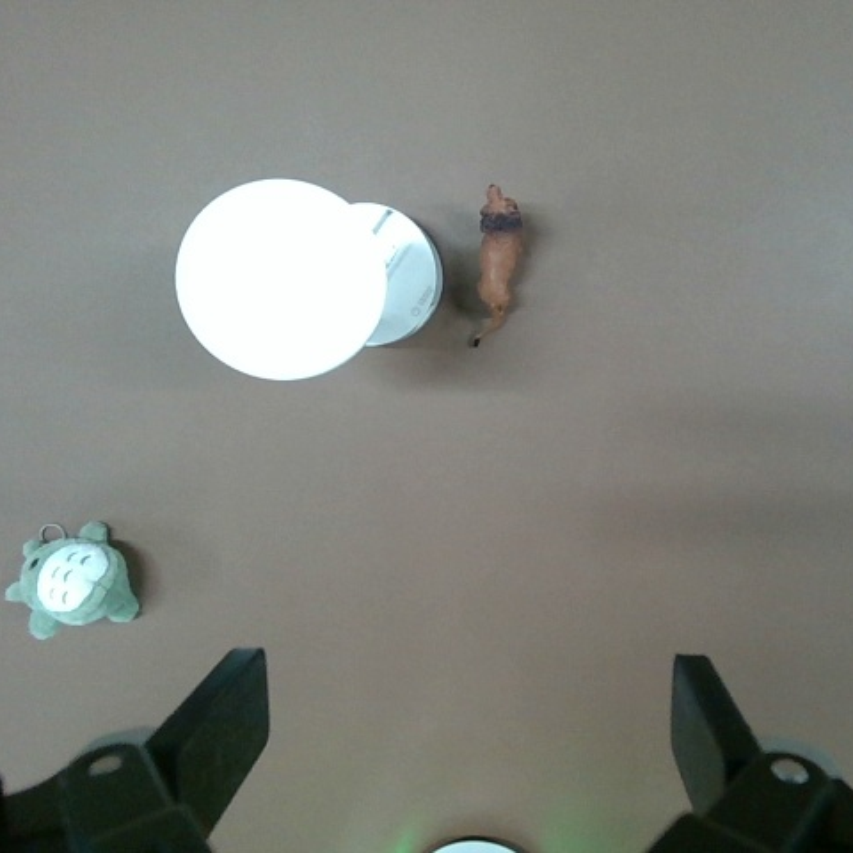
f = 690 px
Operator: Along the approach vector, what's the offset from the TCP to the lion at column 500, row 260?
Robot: The lion at column 500, row 260: 39.4 centimetres.
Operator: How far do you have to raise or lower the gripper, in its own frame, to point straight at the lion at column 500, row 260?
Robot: 16.5 centimetres up.
